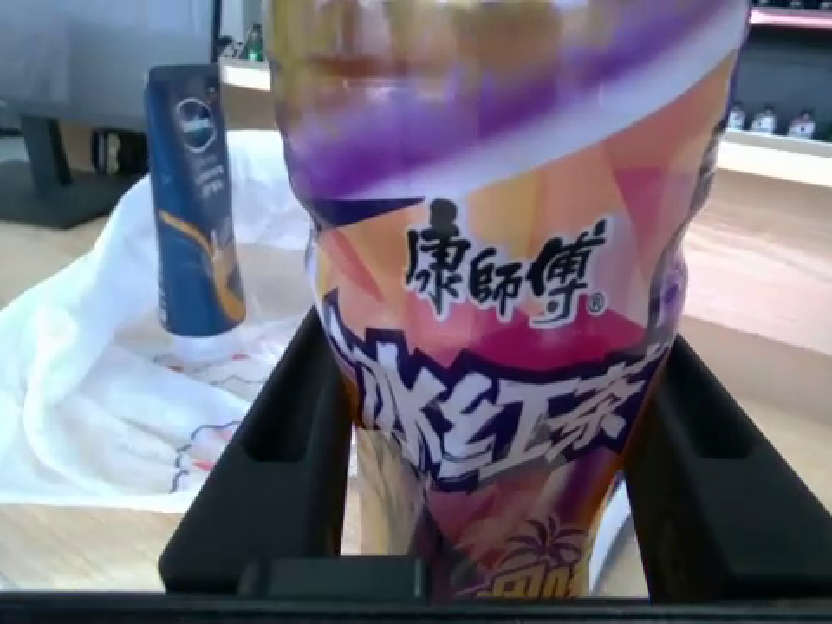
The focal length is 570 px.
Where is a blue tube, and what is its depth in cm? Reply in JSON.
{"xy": [203, 311], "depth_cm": 40.8}
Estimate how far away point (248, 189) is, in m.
0.424
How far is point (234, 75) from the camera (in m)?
0.573
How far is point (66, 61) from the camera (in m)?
0.599
